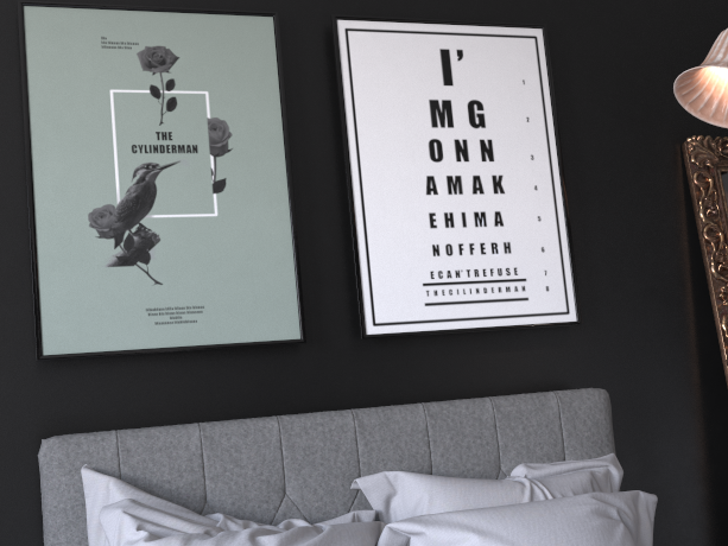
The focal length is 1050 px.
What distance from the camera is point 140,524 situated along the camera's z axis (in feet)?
8.82

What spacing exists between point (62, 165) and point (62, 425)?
0.76 meters

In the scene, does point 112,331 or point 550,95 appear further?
point 550,95

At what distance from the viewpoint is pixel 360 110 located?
3.47 m

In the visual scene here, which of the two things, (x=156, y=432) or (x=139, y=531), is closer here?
(x=139, y=531)

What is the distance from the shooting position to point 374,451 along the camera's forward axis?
3.16m

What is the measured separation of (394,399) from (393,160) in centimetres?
78

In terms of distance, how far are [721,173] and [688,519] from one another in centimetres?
127

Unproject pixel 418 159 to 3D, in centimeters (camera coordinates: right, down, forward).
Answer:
(18, -38, 350)

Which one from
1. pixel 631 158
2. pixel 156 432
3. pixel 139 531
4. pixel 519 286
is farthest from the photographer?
pixel 631 158

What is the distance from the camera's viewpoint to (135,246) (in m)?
3.18

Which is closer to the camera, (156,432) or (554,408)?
(156,432)

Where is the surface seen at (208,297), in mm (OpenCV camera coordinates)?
(-470, 74, 3217)

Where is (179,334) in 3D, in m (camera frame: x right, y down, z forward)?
(-0.55, 0.18, 3.17)

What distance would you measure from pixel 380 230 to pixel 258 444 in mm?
811

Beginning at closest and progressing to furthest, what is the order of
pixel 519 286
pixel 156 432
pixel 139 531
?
pixel 139 531
pixel 156 432
pixel 519 286

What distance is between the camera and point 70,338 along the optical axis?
3.08m

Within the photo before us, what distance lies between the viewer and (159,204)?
3224mm

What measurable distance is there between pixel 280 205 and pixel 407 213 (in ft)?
1.39

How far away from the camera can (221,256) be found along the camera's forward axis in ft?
10.7

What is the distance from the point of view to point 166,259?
3.20 metres

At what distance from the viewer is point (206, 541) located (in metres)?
2.59

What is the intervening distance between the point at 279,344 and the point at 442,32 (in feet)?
4.02
